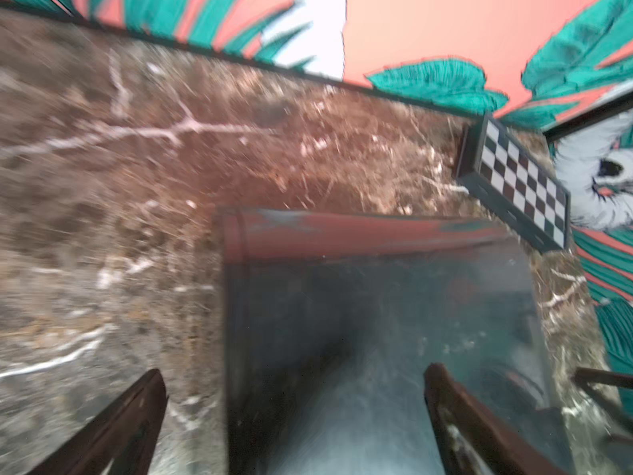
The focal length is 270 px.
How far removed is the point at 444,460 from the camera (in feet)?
0.292

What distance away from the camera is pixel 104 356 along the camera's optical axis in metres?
0.212

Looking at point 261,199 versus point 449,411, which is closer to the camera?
point 449,411

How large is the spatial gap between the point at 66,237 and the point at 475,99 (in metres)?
0.666

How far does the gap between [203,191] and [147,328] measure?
0.134 metres

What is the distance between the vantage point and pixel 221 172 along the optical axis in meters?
0.289

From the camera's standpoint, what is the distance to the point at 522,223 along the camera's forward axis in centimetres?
49.5

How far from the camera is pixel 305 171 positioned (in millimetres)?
340

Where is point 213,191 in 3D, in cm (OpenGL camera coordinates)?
(-11.3, 4.7, -28.1)

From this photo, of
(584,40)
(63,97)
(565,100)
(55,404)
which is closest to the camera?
(55,404)

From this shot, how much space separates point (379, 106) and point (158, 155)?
32.7 centimetres

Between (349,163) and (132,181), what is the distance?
0.263 meters

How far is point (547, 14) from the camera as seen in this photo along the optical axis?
1.275ft

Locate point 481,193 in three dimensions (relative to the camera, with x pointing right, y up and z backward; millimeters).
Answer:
(273, 69, -473)

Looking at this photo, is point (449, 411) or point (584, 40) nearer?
point (449, 411)

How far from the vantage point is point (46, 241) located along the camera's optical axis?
0.207 m

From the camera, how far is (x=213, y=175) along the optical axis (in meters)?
0.284

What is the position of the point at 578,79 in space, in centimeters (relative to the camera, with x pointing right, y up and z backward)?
(48.3, 27.6, -53.6)

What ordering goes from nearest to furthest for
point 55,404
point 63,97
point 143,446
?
point 143,446, point 55,404, point 63,97

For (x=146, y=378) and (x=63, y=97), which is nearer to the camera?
(x=146, y=378)

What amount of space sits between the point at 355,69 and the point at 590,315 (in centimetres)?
63.4

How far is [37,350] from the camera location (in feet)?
0.634

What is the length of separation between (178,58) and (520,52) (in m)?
0.509
